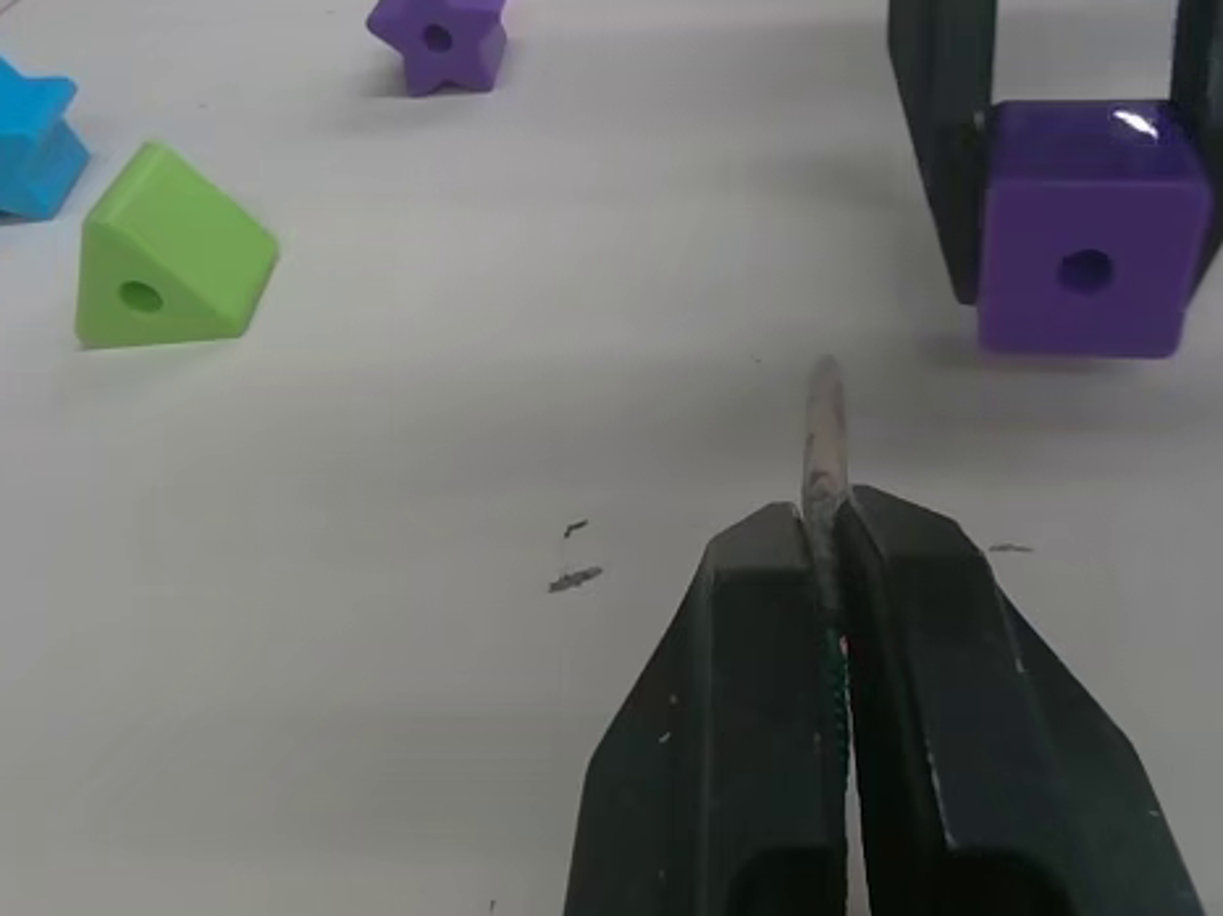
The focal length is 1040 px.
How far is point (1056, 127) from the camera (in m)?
0.153
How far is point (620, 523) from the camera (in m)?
0.160
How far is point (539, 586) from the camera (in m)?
0.152
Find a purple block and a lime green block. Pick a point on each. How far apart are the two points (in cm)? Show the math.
Purple block: pixel (1100, 200), depth ≈ 14.1 cm
Lime green block: pixel (179, 266), depth ≈ 19.6 cm
Difference in the image plane ≈ 15.5 cm
Depth difference = 19.6 - 14.1 = 5.5 cm
Total distance = √(difference in the image plane² + depth difference²) = √(15.5² + 5.5²) = 16.4 cm
